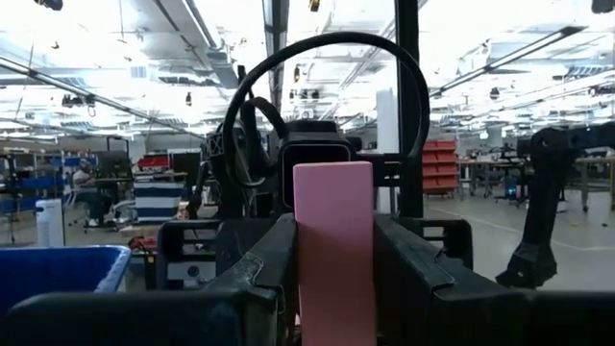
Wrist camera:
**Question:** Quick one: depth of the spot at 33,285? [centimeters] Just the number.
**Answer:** 49.8

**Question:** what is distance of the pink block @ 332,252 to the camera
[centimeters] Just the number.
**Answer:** 9.9

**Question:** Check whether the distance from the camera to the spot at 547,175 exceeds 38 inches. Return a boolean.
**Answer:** false

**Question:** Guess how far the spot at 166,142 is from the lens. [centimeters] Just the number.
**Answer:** 481.6

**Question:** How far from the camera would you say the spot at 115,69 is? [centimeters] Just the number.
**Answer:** 450.8

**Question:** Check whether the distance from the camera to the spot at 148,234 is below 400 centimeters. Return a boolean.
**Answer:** true

